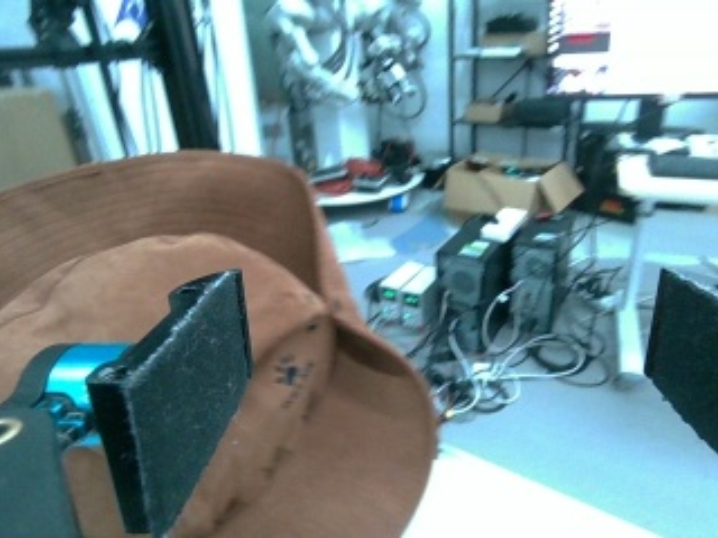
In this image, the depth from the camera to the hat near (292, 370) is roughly 0.31 meters.
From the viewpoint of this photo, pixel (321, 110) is 3.04 meters away.
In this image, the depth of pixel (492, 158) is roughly 2.97 meters.
